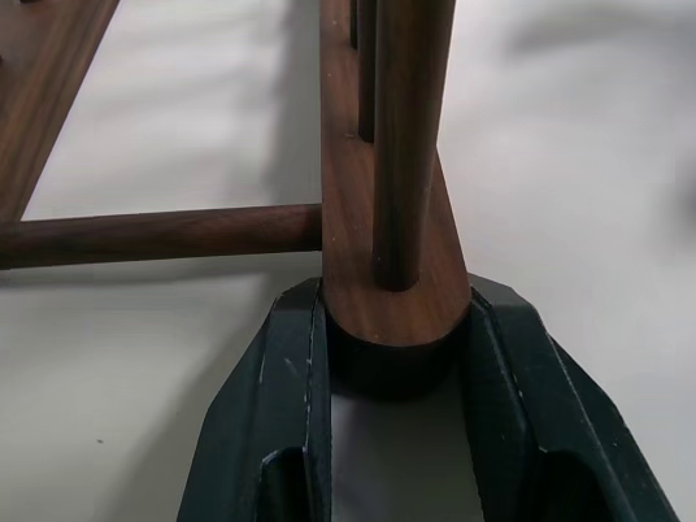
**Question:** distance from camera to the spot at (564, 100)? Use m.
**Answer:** Maybe 0.143 m.

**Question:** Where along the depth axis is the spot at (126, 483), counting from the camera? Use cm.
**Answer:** That's 8.2 cm.

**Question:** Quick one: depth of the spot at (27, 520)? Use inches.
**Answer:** It's roughly 3.1 in from the lens.

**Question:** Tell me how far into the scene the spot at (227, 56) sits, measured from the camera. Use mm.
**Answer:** It's 164 mm away.

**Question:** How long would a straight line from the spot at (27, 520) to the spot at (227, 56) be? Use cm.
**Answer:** Just about 13.7 cm.

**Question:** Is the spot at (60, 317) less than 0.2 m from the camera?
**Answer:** Yes

